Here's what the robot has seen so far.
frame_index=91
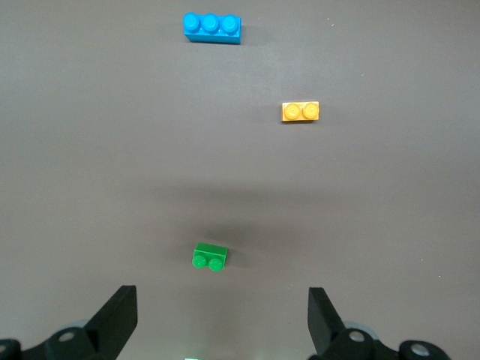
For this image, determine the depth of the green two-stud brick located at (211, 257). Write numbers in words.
Five hundred fifty-nine millimetres.
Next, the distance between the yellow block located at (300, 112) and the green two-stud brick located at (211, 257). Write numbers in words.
Three hundred thirteen millimetres.
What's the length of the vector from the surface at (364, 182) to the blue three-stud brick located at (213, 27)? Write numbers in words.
Three hundred eighty-eight millimetres.
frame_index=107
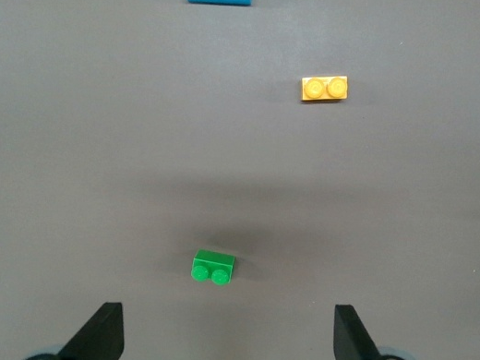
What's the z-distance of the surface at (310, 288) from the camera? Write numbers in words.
Five hundred ninety-nine millimetres.
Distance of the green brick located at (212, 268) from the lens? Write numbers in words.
Five hundred sixty-two millimetres.
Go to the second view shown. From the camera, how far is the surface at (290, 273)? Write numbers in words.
Five hundred ninety-six millimetres.
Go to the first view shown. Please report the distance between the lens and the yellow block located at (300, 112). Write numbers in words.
Four hundred ninety-one millimetres.
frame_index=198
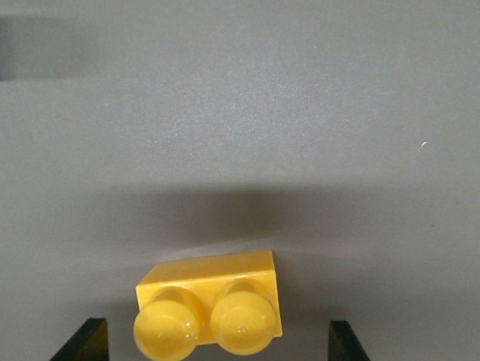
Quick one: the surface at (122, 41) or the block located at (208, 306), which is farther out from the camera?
The surface at (122, 41).
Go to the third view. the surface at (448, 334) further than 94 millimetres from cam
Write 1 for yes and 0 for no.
1
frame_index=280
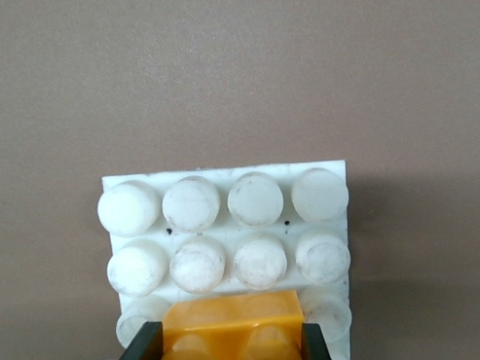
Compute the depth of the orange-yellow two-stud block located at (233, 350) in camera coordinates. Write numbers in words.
One hundred fifty-one millimetres.
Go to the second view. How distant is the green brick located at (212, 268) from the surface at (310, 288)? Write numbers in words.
One hundred seventy-two millimetres.
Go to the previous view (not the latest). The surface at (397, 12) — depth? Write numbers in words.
One hundred eighty-nine millimetres.
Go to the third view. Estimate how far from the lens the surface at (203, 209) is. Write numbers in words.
One hundred ninety-eight millimetres.
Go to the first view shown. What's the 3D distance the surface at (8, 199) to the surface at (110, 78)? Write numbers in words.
Three hundred thirty-one millimetres.
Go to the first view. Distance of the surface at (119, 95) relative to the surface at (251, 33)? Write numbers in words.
Two hundred sixty-nine millimetres.
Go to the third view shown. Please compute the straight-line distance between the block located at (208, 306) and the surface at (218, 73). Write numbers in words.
One hundred fourteen millimetres.
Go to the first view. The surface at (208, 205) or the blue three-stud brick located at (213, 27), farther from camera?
The surface at (208, 205).
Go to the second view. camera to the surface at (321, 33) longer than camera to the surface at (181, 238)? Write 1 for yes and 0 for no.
0
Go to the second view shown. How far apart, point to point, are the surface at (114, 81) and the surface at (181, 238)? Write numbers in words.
Two hundred sixty-nine millimetres.
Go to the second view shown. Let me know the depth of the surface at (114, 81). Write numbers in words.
Five hundred fifty-one millimetres.
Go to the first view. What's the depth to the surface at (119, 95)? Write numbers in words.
Five hundred forty-two millimetres.
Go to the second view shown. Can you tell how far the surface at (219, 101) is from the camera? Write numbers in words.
Five hundred forty-six millimetres.
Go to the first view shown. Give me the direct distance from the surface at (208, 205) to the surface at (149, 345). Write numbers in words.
Three hundred fifty-nine millimetres.
